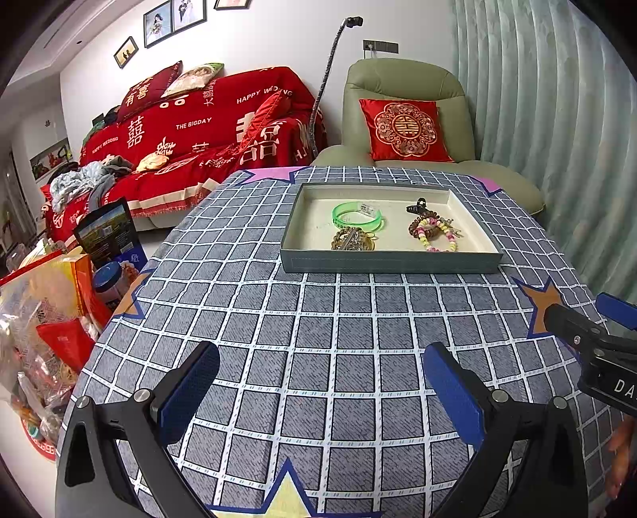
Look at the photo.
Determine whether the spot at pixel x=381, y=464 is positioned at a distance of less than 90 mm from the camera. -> Nope.
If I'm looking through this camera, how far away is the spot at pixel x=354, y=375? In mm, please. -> 197
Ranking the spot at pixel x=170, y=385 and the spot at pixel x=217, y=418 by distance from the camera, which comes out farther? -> spot at pixel x=217, y=418
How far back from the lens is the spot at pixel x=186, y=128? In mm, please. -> 1347
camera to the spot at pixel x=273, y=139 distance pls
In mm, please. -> 884
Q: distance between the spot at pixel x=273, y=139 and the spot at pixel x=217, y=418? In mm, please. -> 985
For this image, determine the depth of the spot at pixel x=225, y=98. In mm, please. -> 1263
